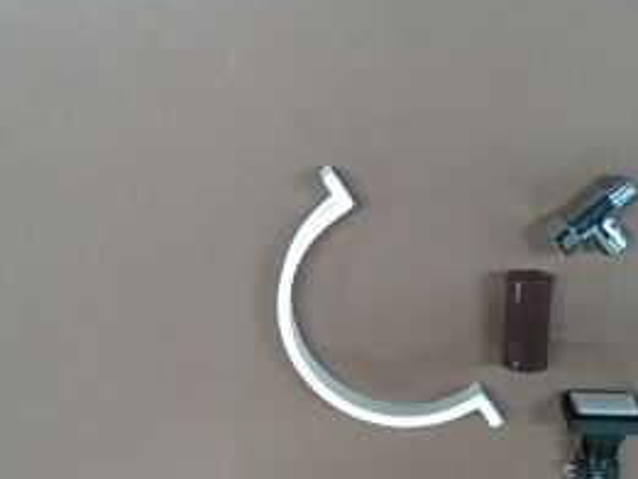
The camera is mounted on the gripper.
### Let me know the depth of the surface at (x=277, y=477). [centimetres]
~64.2 cm

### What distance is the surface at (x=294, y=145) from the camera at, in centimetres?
~59.5 cm

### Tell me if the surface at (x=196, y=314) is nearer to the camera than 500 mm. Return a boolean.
false

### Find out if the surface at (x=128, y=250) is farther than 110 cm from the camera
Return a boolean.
false

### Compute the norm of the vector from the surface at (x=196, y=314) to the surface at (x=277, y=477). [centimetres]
~12.7 cm

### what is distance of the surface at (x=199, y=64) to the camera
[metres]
~0.586 m

